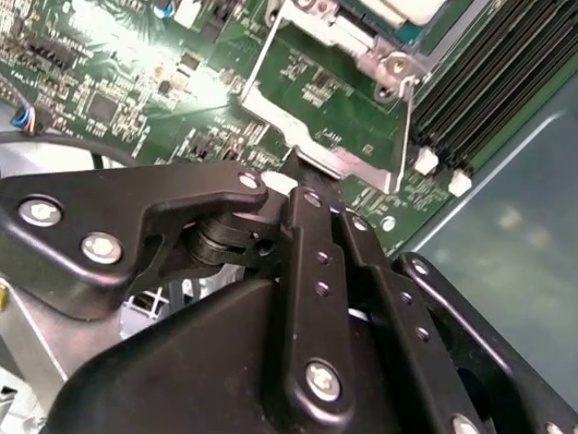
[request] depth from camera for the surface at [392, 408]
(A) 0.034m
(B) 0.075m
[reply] B
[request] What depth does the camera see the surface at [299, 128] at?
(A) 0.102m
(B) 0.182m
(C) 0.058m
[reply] B
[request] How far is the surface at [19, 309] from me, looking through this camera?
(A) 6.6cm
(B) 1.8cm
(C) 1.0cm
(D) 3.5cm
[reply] A
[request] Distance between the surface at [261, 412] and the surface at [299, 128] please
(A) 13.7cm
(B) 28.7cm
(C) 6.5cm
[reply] A
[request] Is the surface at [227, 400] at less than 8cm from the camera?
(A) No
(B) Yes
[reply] B
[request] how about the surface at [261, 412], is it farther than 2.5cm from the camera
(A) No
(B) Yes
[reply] B
